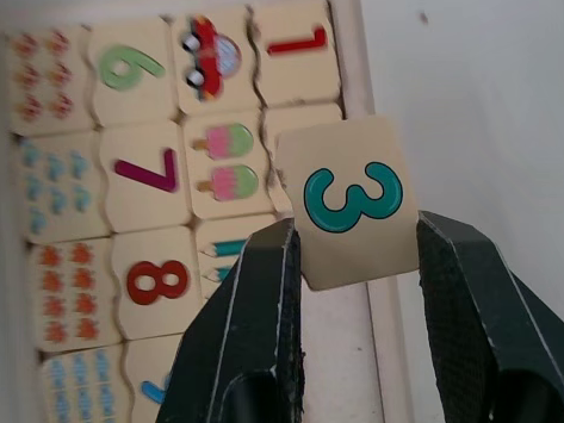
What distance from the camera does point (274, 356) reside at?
0.205 ft

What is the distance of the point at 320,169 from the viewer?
0.099 metres

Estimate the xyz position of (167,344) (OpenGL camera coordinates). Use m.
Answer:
(-0.038, -0.045, -0.160)

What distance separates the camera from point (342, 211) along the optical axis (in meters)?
0.097

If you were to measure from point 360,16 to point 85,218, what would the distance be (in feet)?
0.386

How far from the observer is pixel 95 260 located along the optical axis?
0.526ft

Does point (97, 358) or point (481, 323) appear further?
point (97, 358)

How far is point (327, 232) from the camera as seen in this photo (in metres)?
0.096

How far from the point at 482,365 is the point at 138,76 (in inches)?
5.50

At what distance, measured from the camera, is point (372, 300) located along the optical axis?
16.1 centimetres

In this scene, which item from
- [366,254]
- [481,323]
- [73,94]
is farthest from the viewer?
[73,94]

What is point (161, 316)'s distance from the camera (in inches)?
6.30

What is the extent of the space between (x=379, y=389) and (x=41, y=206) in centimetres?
13.2

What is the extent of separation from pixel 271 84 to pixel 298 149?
65 mm

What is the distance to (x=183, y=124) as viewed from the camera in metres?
0.159

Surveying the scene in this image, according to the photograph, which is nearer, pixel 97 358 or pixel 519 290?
pixel 519 290

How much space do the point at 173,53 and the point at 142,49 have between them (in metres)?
0.011

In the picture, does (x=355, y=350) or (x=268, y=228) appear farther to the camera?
(x=355, y=350)

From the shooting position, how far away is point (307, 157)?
99 mm

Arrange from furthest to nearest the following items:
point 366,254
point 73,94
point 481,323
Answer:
point 73,94 > point 366,254 > point 481,323

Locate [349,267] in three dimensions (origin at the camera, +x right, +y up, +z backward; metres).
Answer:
(0.014, -0.012, -0.096)

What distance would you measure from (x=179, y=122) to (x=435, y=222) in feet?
0.325

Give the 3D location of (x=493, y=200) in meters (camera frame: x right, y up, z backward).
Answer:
(0.075, 0.004, -0.161)
